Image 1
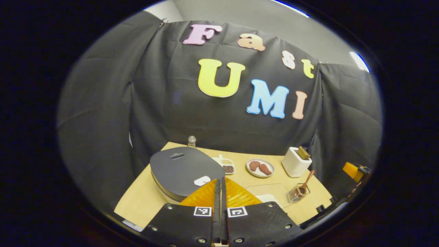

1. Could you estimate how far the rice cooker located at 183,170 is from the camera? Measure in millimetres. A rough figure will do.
332
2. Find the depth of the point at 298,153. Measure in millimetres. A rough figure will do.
653
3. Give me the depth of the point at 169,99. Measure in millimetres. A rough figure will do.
749
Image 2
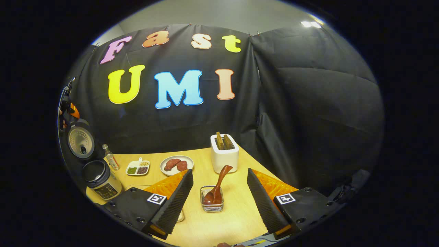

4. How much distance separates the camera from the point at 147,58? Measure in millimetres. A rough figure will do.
519
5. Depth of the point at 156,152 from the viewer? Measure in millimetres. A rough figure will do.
737
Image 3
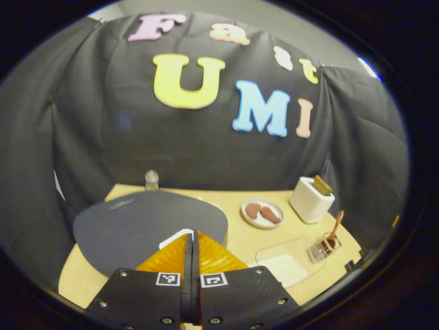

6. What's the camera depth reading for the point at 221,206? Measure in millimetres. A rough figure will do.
699
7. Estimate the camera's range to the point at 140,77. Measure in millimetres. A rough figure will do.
512
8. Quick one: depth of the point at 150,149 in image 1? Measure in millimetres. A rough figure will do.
837
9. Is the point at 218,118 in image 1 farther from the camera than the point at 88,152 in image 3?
Yes
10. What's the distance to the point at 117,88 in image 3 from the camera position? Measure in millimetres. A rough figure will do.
483
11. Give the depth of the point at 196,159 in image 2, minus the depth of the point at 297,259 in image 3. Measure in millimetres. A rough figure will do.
274
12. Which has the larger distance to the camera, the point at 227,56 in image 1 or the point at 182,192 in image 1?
point at 227,56 in image 1
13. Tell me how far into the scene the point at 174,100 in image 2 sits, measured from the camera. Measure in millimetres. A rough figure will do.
715
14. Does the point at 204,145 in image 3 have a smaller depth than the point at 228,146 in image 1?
Yes
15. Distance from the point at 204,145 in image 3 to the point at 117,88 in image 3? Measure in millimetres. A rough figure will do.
556
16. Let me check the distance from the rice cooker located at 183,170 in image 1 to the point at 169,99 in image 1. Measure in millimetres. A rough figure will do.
642
